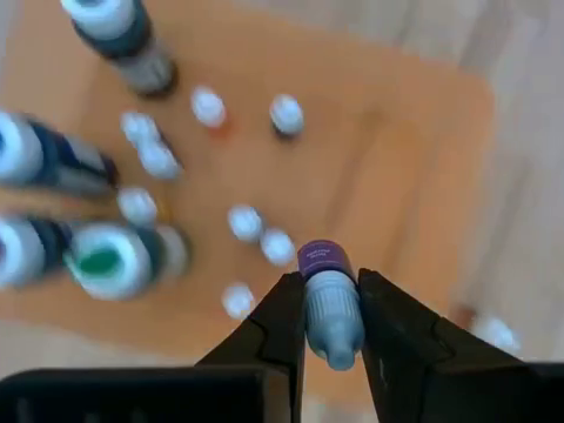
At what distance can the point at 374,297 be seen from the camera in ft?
0.279

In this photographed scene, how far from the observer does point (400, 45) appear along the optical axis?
0.876 feet

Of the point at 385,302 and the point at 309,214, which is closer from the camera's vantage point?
the point at 385,302

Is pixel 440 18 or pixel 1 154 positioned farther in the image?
pixel 440 18

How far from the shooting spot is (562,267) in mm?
266

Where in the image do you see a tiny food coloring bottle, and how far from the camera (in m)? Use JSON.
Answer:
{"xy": [321, 256], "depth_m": 0.115}

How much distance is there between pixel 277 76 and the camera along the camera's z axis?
0.262 metres

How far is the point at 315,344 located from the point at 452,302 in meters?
0.208

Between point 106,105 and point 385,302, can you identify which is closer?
point 385,302

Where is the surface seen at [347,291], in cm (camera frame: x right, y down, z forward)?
(1.6, 2.0, 9.5)

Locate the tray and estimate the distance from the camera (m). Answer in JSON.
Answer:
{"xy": [430, 153], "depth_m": 0.265}

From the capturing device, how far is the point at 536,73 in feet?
0.889

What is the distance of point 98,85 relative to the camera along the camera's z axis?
0.842ft

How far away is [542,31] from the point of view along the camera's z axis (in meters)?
0.273

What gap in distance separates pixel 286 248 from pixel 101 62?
0.575 feet

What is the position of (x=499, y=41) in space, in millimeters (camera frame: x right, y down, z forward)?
(158, -123, 271)

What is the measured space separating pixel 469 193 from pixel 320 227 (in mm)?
109

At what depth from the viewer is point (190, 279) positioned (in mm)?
254
